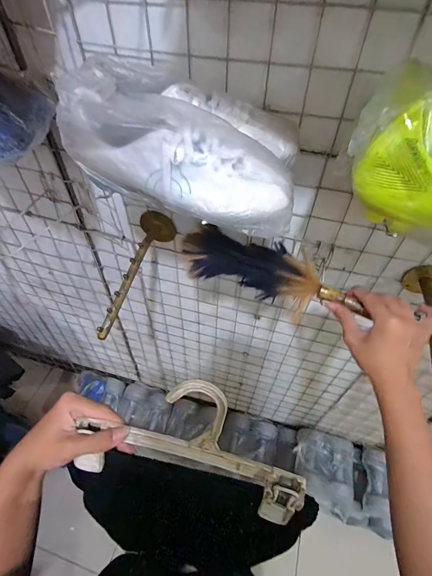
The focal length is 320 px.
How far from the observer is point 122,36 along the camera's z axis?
395mm

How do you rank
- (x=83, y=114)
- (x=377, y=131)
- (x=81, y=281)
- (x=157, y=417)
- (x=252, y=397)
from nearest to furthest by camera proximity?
(x=377, y=131)
(x=83, y=114)
(x=81, y=281)
(x=252, y=397)
(x=157, y=417)

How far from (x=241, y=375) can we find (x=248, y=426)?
1.142 feet

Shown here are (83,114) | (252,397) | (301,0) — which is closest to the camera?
(83,114)

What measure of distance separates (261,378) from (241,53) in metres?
0.866

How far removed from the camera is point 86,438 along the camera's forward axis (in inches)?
12.34

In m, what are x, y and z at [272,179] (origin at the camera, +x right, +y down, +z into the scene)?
(0.059, -0.113, 0.327)

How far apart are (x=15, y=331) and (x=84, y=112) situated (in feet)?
4.250

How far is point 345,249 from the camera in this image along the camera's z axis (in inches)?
21.58

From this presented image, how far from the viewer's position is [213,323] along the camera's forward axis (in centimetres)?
85.3

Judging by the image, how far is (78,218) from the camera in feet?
2.155

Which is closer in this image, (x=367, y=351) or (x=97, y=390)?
(x=367, y=351)

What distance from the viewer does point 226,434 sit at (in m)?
1.268

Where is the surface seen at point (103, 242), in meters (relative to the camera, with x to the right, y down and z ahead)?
(-0.258, -0.104, 0.722)

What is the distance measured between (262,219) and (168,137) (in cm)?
12.3

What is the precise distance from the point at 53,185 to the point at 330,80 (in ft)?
1.719

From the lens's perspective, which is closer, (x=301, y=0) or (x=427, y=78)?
(x=427, y=78)

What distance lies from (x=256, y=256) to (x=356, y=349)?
174 millimetres

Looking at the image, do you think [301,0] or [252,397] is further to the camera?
[252,397]

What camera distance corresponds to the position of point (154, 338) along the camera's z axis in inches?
39.71

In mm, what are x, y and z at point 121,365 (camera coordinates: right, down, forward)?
(-381, 311, 1269)

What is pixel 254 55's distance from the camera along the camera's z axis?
1.221 feet

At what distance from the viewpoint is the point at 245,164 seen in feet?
1.062
